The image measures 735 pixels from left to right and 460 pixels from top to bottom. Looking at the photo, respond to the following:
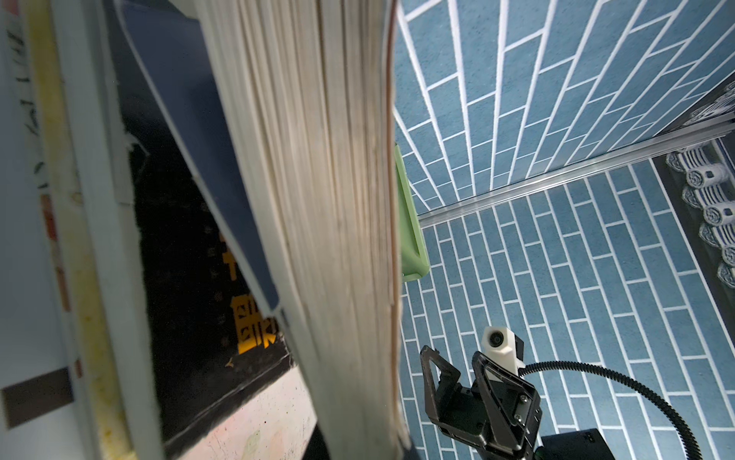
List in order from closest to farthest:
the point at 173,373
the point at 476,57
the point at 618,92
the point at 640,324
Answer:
the point at 173,373 < the point at 476,57 < the point at 618,92 < the point at 640,324

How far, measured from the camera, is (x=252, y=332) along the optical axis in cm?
11.1

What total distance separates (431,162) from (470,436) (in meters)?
0.40

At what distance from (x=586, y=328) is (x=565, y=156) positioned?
375 millimetres

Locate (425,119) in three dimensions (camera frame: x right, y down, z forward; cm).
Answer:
(9.4, -16.8, 36.2)

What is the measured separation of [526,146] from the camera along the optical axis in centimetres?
49.2

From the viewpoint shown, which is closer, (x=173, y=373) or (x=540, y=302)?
(x=173, y=373)

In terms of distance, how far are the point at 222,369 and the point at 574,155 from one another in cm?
74.8

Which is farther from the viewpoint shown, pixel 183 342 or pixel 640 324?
pixel 640 324

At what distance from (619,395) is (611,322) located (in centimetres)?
14.6

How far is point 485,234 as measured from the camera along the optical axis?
71.7 cm

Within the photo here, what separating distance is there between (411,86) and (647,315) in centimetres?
69.6

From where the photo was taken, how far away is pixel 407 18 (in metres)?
0.23

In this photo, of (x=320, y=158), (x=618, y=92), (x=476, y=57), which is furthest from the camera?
(x=618, y=92)

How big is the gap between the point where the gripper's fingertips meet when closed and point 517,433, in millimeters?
50

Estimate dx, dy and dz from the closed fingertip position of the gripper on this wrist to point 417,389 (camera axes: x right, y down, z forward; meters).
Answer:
(0.173, 0.345, 0.668)

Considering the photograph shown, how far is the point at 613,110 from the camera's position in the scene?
1.386 feet

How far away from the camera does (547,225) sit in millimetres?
654

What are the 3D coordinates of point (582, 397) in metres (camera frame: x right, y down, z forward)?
(0.517, 0.325, 0.593)

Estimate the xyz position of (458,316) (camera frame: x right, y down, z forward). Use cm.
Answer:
(28.0, 18.5, 72.9)

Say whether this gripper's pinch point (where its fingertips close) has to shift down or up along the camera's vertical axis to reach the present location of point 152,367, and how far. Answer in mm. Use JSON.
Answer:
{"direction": "up", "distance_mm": 18}

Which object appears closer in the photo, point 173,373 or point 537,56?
point 173,373

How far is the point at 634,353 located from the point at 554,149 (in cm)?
45.2

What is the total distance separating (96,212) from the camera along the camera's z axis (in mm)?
79

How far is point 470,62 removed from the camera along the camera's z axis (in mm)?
281

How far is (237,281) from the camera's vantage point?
10.9 centimetres

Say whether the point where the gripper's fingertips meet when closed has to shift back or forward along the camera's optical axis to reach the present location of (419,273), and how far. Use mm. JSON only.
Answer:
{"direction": "forward", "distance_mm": 292}
